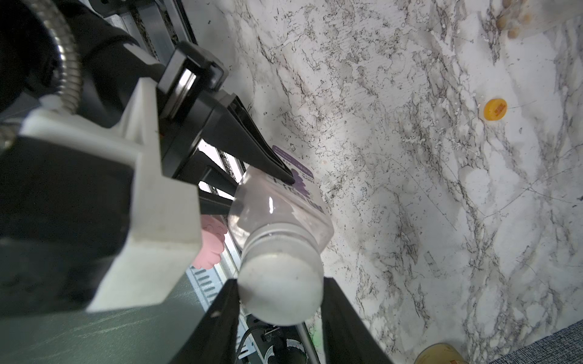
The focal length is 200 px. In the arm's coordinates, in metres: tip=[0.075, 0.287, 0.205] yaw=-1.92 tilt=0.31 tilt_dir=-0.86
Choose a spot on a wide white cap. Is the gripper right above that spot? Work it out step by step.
Wide white cap: at (280, 283)
Going straight down, the gripper lands at: (285, 292)
Gap right in the picture: about -0.003 m
Gap up in the picture: about 0.012 m
Picture right, in the arm's axes = (cos(yaw), sin(yaw)) = (cos(-1.92), sin(-1.92)) = (-0.342, -0.940)
Picture up, in the arm's axes = (-sin(yaw), cos(yaw)) = (0.940, -0.342)
Move = gap right * picture right + gap up * picture up = -0.003 * (-0.342, -0.940) + 0.012 * (0.940, -0.342) = (0.012, -0.001) m
Goal = tip + move = (0.075, 0.287) + (0.012, -0.001) = (0.087, 0.286) m
Distance to move = sqrt(0.012^2 + (-0.001)^2) = 0.012 m
Lined up (within 0.02 m)? 0.012 < 0.02, so yes
